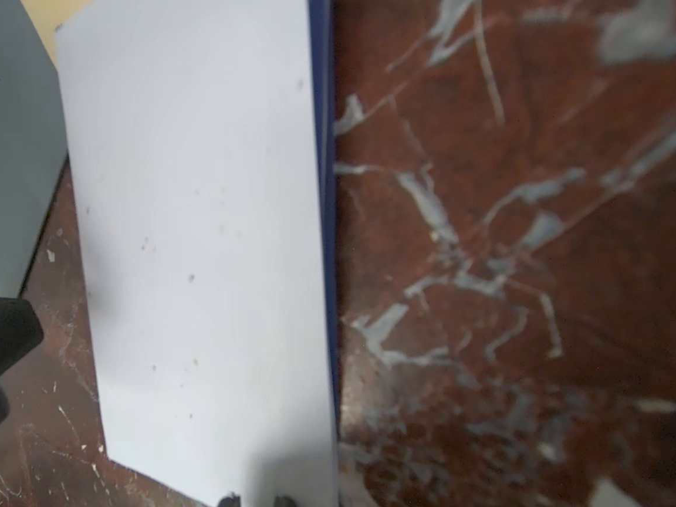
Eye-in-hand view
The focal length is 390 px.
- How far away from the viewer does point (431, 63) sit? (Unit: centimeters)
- Close to 7.1 centimeters.
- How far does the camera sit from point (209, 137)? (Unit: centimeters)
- I'd estimate 8.8 centimeters.
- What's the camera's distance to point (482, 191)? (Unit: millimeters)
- Estimated at 69 millimeters.
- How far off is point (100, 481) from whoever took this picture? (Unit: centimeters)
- It's roughly 13.3 centimeters from the lens.
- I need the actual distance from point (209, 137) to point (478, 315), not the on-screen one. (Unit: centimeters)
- Roughly 6.4 centimeters.
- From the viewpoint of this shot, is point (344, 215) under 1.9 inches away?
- No
